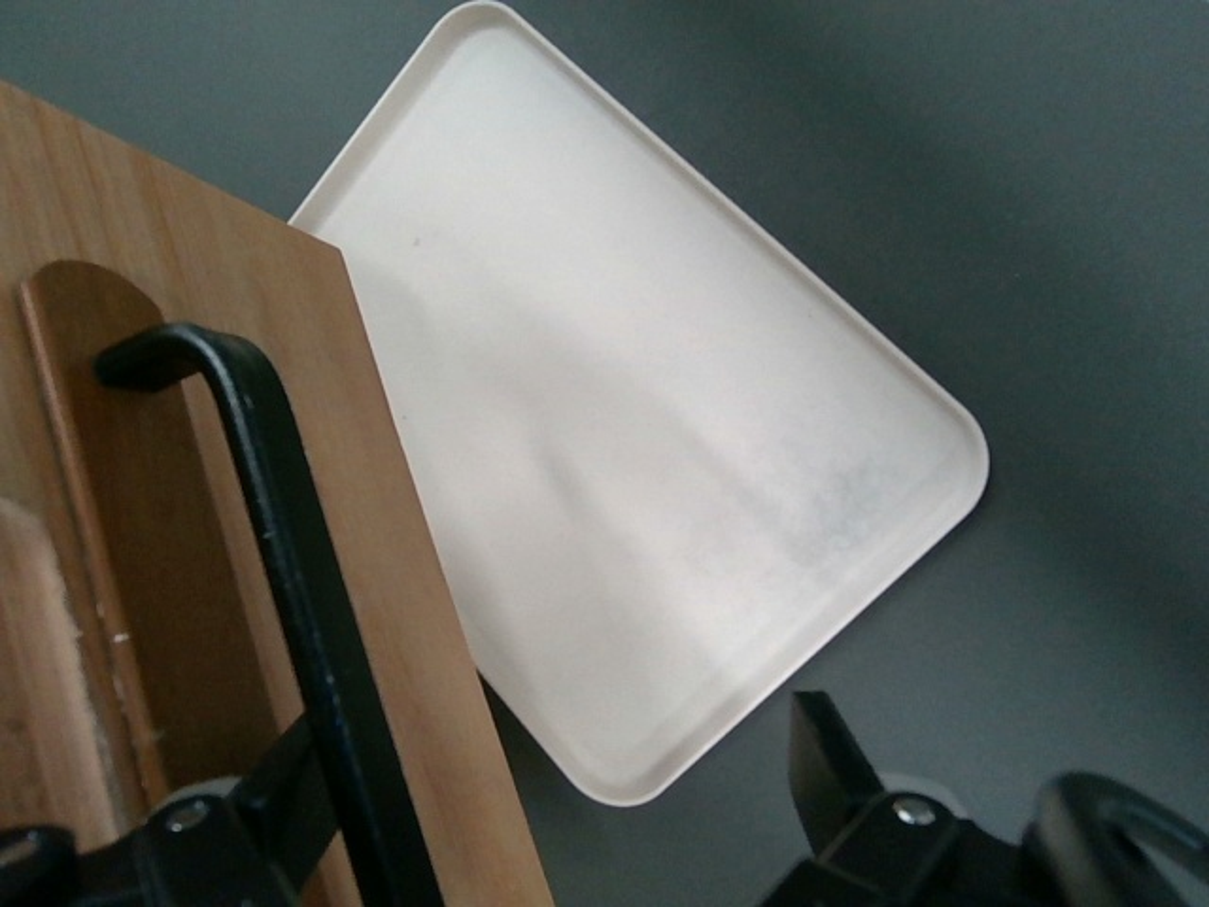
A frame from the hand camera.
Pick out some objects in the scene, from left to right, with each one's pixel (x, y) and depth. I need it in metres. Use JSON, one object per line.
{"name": "wooden box with handle", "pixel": [144, 658], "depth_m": 0.135}
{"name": "white plastic tray", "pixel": [658, 462], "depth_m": 0.376}

